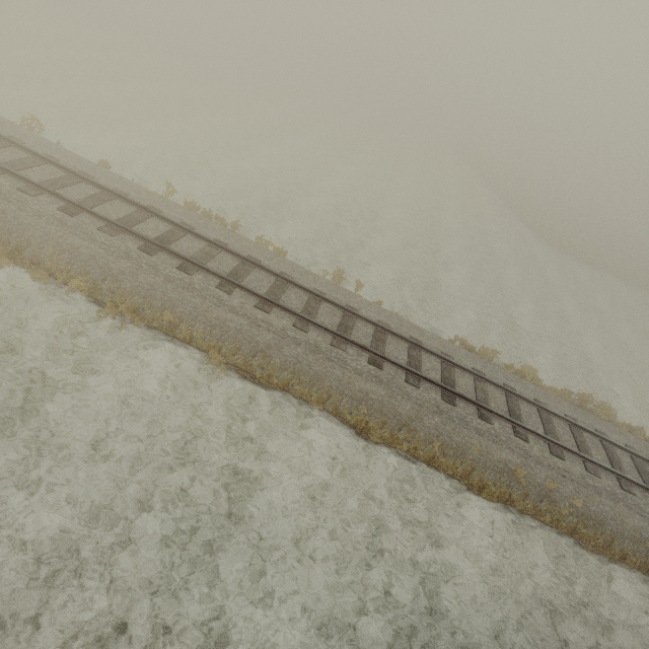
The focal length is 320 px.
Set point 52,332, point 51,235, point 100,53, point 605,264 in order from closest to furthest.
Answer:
point 52,332
point 51,235
point 100,53
point 605,264

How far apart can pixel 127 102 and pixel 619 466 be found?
32785 millimetres

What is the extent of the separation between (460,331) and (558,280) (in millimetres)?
18358

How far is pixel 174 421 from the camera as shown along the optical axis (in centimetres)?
830

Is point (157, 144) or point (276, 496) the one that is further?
point (157, 144)

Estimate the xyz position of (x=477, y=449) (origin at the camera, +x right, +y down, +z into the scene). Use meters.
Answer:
(4.81, 3.95, 10.23)

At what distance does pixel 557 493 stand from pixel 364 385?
7.02m

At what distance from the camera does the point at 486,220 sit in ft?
110

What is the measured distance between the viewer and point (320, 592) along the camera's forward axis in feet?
22.8

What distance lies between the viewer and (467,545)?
8820 millimetres

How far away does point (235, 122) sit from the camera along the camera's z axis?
26.7 metres

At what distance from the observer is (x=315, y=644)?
6.34 metres

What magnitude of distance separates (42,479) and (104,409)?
1751mm

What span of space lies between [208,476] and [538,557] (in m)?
9.58

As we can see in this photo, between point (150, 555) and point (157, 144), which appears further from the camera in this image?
point (157, 144)

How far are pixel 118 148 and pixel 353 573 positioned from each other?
21.1 metres

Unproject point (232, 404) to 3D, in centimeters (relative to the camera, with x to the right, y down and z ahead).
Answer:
(-260, 226, 921)

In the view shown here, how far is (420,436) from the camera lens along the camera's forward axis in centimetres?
1002

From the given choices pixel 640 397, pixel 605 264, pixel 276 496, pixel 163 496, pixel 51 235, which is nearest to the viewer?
pixel 163 496

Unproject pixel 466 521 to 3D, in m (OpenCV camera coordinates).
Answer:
(4.08, 5.65, 9.29)

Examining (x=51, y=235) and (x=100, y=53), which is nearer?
(x=51, y=235)
